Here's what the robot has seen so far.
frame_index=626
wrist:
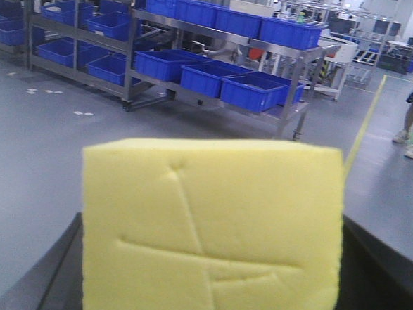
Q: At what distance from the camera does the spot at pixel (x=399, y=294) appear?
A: The distance from the camera to the spot at pixel (x=399, y=294) comes out to 8 centimetres.
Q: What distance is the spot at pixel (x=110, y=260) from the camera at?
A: The range from the camera to the spot at pixel (x=110, y=260) is 8 centimetres.
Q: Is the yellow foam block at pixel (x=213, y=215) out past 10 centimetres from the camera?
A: No
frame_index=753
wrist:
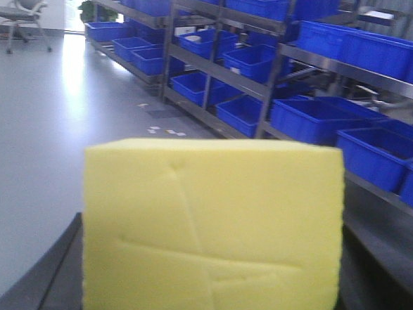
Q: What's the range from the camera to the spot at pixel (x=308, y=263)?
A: From where the picture was taken, the spot at pixel (x=308, y=263) is about 8 centimetres away.
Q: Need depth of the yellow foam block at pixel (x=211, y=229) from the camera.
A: The yellow foam block at pixel (x=211, y=229) is at a depth of 8 centimetres.
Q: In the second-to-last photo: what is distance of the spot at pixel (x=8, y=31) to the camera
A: The spot at pixel (x=8, y=31) sits 329 centimetres from the camera.
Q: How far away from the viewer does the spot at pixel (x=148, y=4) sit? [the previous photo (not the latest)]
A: The camera sees the spot at pixel (x=148, y=4) at a depth of 266 centimetres.
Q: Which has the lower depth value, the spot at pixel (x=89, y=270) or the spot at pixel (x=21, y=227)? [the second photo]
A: Of the spot at pixel (x=21, y=227) and the spot at pixel (x=89, y=270), the one nearer the lens is the spot at pixel (x=89, y=270).
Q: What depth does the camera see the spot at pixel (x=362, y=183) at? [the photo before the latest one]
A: The range from the camera to the spot at pixel (x=362, y=183) is 258 centimetres.
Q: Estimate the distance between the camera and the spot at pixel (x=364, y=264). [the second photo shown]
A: The distance between the lens and the spot at pixel (x=364, y=264) is 9 centimetres.
